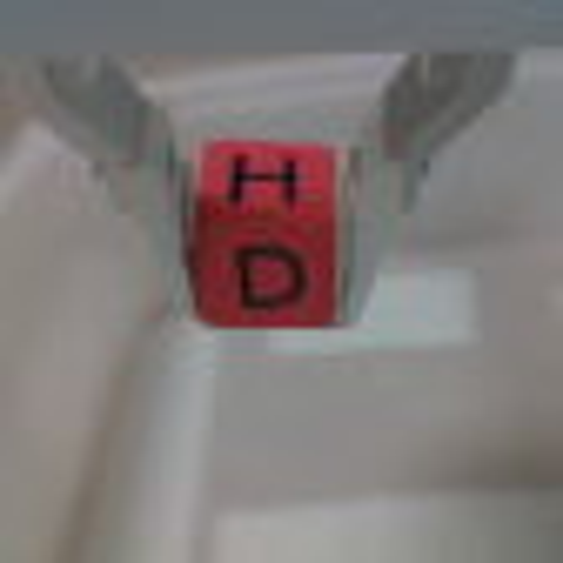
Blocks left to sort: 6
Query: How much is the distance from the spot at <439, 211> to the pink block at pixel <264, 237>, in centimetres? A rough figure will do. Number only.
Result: 17
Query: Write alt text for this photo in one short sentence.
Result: A robot gripper holds a red block marked with the letters H and D above a pale surface.
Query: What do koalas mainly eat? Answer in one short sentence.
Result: Koalas mainly eat eucalyptus leaves.
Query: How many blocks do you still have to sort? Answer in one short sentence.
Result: I still have 6 blocks to sort.
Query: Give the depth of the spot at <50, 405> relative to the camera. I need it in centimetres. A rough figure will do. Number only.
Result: 28
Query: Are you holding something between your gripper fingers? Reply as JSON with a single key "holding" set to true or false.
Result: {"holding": true}
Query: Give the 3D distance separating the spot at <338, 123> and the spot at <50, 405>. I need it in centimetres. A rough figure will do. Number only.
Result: 16
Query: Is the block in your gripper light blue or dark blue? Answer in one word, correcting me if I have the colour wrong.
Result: Red
